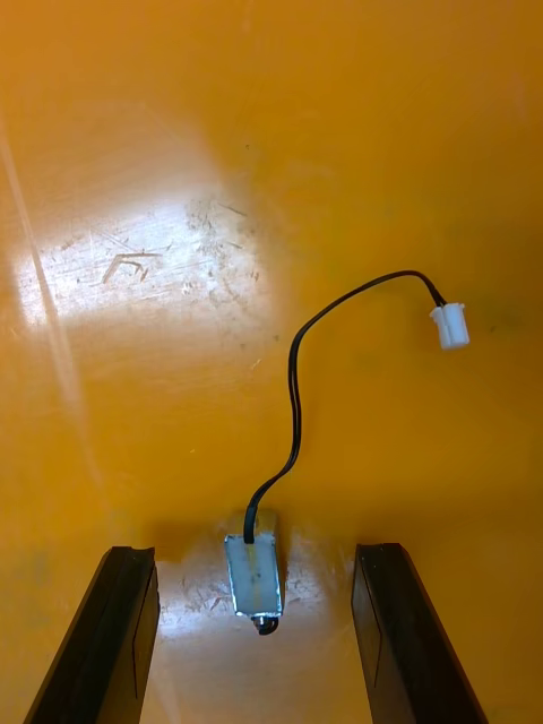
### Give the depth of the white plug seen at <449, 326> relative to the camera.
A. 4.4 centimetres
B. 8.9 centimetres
B

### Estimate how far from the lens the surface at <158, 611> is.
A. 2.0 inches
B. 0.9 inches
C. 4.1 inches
C

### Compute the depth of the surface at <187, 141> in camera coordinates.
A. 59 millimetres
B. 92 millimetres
B

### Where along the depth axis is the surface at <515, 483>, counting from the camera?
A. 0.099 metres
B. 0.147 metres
A

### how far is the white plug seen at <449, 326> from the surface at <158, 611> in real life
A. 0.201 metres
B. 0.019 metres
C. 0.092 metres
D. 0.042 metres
C

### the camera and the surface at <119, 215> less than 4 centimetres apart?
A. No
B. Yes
A

